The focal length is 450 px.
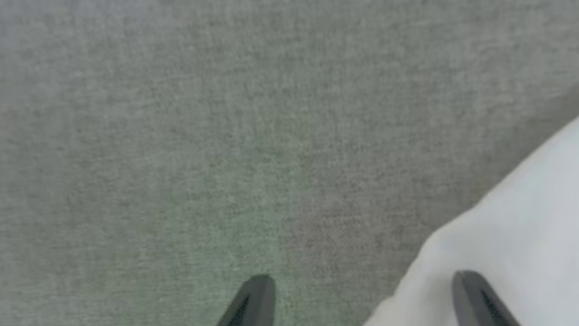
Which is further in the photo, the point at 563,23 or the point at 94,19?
the point at 94,19

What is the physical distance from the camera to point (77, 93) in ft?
0.527

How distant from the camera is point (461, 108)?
0.417 ft

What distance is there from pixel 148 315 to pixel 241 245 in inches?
1.62

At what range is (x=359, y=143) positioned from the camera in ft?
0.441

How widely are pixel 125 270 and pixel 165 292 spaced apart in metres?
0.016

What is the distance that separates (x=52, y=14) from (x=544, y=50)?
0.154 m

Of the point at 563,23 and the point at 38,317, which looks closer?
the point at 563,23

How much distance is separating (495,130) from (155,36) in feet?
0.353

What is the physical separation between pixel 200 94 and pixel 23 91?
63mm

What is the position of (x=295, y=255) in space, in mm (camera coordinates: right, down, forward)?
(1, 29, 139)

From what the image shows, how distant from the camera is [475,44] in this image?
127 mm

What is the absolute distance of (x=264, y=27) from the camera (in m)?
0.143

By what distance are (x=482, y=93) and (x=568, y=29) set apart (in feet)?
0.097

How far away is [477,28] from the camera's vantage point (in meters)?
0.127

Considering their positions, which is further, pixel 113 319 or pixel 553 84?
pixel 113 319

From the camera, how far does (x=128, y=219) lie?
0.509 feet

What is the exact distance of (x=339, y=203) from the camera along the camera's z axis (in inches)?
5.34

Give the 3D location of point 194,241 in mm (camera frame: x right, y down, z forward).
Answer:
(-30, 25, 149)

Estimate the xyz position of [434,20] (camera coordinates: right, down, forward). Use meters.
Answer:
(0.041, -0.041, 0.130)

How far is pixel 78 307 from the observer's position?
0.161 metres
